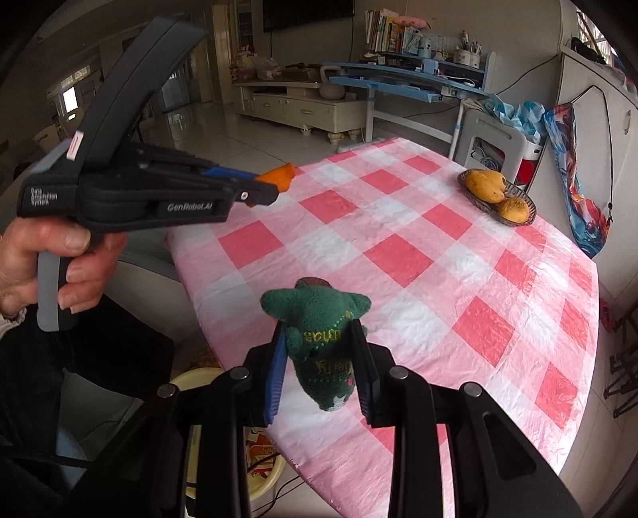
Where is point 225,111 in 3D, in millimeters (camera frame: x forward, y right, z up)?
(2698, -1289, 2151)

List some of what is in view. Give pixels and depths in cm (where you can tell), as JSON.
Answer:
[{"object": "plush toy", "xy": [319, 343], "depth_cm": 10.8}, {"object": "yellow tub", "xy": [270, 479]}, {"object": "mango basket", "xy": [499, 195], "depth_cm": 29.2}]

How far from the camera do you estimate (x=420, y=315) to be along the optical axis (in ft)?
0.65

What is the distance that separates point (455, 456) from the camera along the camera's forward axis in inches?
1.94

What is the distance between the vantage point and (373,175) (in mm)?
358

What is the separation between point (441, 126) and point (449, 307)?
4.667 ft

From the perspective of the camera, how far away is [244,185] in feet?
0.53

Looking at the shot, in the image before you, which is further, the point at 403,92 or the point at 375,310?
the point at 403,92

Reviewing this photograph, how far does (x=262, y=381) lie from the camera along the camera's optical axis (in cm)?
7.5

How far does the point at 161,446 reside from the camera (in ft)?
0.14

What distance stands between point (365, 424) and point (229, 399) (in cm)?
11.7

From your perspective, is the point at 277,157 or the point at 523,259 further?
the point at 277,157

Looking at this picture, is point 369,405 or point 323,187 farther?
point 323,187

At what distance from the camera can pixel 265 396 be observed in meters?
0.07

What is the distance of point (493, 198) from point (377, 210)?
196 millimetres

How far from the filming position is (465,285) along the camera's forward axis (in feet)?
0.72

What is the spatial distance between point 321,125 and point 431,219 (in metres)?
1.50

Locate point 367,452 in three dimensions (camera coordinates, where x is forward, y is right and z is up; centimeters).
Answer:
(12.6, 3.2, -12.2)
